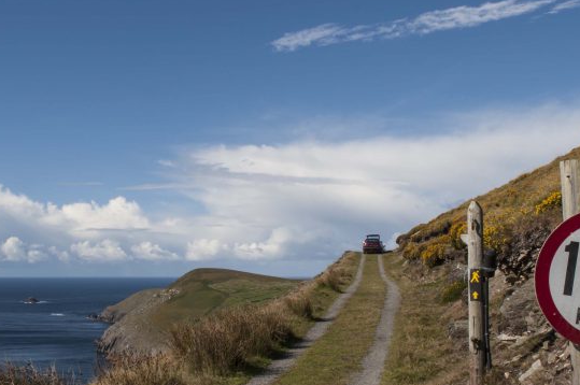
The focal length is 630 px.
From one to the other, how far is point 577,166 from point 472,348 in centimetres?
712

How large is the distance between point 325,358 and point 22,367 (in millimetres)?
8840

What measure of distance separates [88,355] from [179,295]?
1608cm

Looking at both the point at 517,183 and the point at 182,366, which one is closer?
the point at 182,366

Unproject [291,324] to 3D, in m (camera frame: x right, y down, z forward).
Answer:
(0.00, 4.58, 21.78)

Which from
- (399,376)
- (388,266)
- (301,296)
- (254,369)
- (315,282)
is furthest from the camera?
(388,266)

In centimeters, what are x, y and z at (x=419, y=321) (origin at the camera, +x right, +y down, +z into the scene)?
(400, 407, 2017)

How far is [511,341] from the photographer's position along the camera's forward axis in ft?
39.5

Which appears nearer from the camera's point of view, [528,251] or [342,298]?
[528,251]

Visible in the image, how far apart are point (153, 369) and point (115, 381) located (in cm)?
119

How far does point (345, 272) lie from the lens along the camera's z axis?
4663 centimetres

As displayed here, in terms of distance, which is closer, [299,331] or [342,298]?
[299,331]

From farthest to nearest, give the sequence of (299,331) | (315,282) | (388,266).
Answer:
(388,266), (315,282), (299,331)

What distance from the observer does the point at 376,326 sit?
70.3 ft

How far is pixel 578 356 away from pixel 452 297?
19645 millimetres

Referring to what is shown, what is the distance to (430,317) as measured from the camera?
20.5 meters

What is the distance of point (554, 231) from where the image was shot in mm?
3411

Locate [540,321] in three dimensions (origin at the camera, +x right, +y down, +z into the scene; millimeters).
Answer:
(4550, 2377, 11988)

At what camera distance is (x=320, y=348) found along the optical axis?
712 inches

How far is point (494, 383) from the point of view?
9954 mm

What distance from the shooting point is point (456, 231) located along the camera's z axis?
37257mm

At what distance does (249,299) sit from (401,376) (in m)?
22.8

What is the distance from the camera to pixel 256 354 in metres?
16.8
